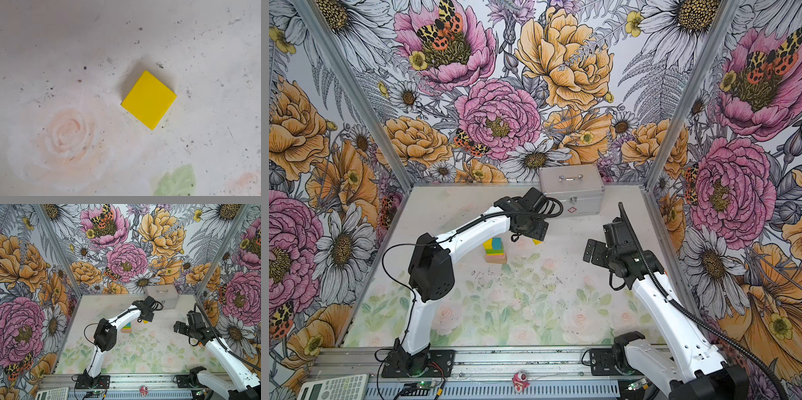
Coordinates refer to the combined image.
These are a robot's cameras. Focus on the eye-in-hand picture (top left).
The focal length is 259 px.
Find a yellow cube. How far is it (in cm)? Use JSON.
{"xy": [149, 99], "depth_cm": 18.8}
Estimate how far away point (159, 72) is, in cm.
20.3
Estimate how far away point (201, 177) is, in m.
0.20
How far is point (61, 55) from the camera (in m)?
0.20
